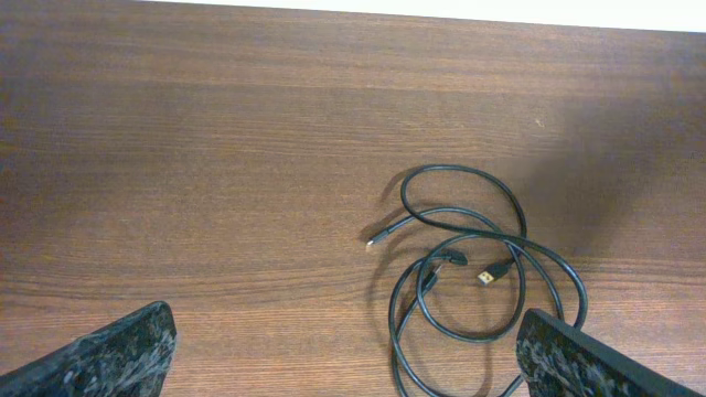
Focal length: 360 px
the surface at (168, 27) depth (centimeters): 49
the surface at (484, 105) observed depth (centimeters): 49
true distance the surface at (214, 56) to the surface at (128, 205) (centimeters): 23
closer: the surface at (41, 229) or the surface at (214, 56): surface at (41, 229)
farthest of the surface at (128, 205) and the surface at (159, 360): surface at (128, 205)
3D dist the surface at (41, 229) to the surface at (238, 47) (centimeters): 31
distance camera to the surface at (238, 47) (centimeters): 49
